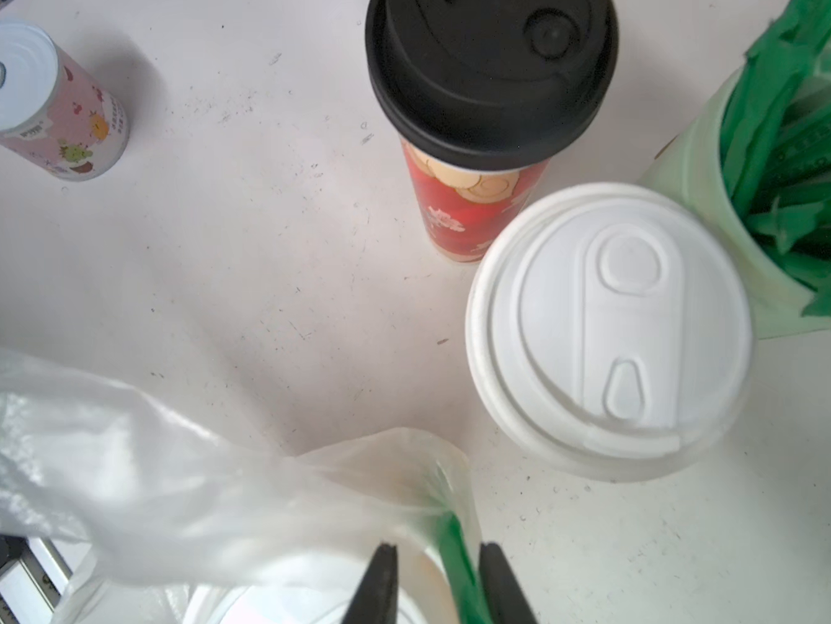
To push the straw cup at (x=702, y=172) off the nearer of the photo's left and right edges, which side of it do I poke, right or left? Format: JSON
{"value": "left"}
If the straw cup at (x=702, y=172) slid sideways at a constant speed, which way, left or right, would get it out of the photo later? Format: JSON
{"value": "left"}
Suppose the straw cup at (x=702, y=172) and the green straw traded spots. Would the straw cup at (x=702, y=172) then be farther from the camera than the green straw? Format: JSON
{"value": "no"}
